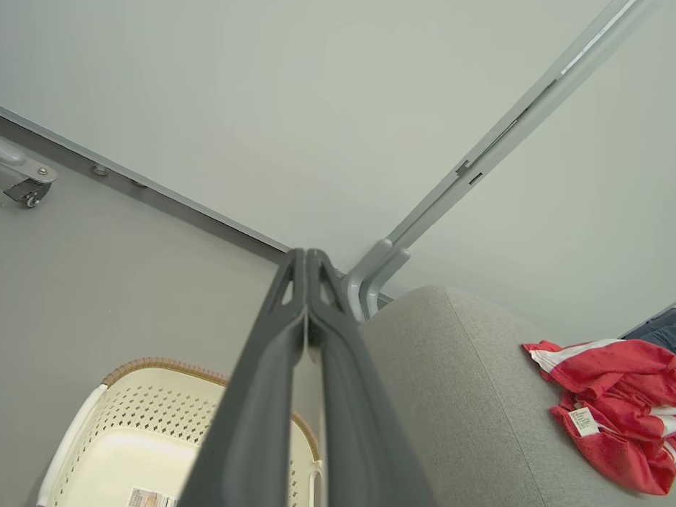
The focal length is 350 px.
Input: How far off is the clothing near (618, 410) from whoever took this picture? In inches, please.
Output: about 19.5 in
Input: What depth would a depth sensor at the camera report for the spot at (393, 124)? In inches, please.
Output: about 29.0 in
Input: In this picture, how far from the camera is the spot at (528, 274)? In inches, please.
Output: about 42.5 in
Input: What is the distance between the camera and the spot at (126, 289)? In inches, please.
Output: about 23.9 in
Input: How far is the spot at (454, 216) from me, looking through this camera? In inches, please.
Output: about 35.8 in
